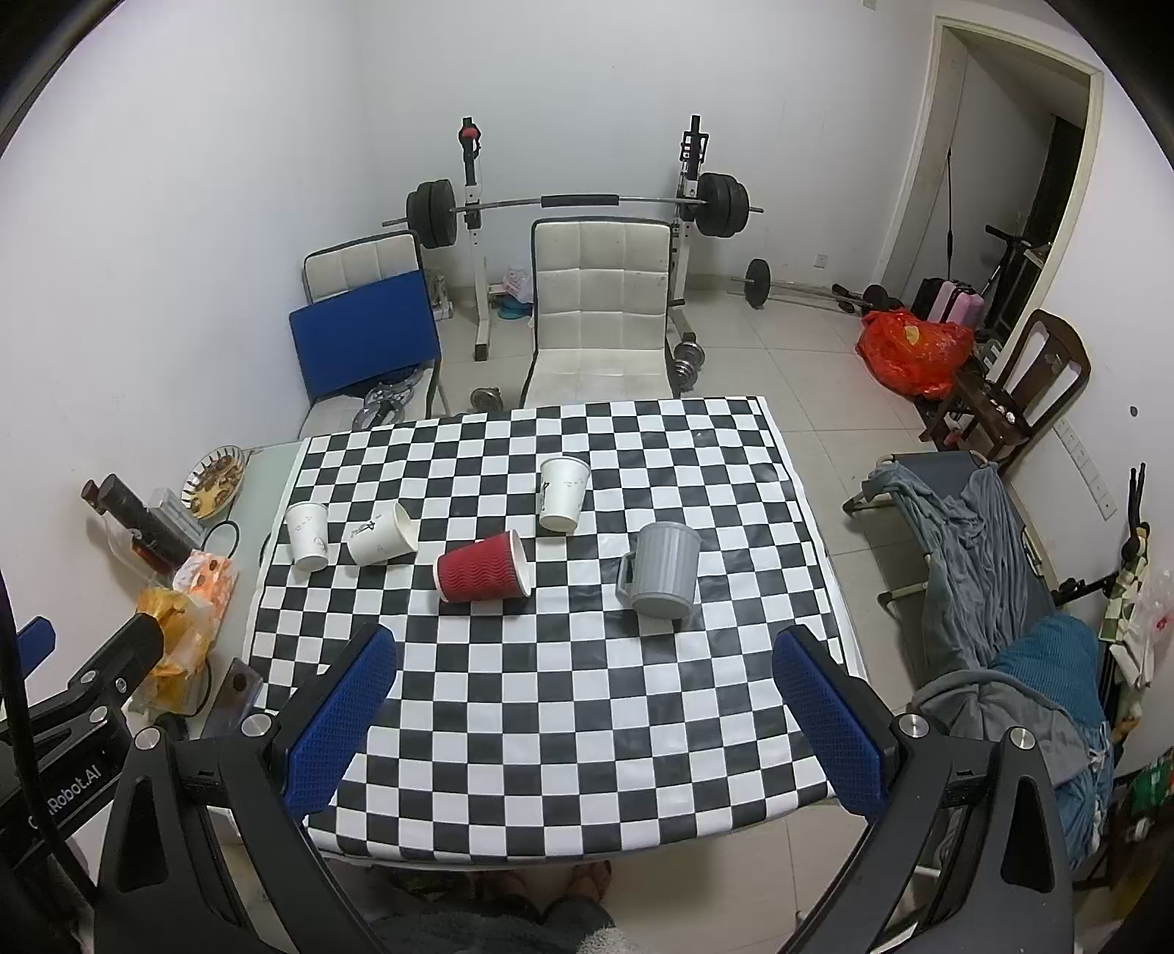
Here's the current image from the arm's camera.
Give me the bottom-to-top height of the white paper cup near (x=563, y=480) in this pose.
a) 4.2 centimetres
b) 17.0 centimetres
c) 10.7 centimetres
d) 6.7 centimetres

d

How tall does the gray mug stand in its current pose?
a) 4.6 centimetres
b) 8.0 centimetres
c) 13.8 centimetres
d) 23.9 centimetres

b

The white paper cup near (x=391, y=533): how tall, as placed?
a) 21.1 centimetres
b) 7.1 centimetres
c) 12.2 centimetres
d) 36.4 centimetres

b

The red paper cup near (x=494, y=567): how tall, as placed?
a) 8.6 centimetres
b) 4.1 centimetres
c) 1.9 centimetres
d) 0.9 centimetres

a

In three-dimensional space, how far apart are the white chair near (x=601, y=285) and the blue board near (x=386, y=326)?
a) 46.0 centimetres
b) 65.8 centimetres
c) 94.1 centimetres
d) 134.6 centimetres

b

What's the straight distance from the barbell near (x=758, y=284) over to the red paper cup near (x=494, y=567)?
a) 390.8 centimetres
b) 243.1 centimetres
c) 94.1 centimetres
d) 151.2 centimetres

b

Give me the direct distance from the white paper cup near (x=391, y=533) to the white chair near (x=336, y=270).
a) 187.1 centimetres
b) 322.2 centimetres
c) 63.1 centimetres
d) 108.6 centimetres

d

